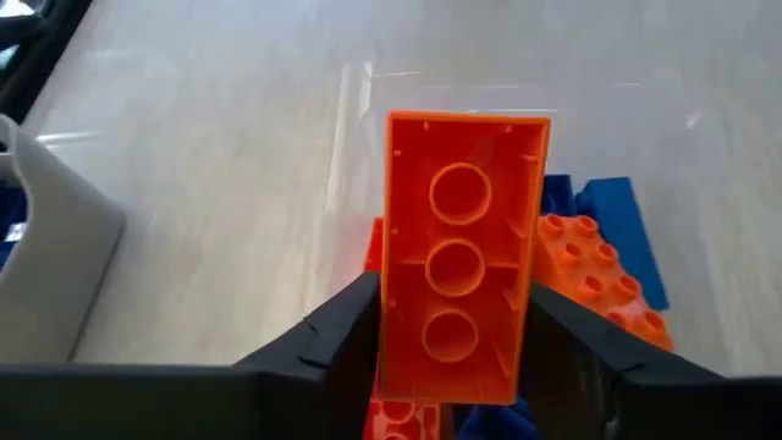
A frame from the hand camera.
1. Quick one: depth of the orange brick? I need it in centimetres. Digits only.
8.5
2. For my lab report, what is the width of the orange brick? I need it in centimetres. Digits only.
3.2
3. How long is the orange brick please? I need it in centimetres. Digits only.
6.3
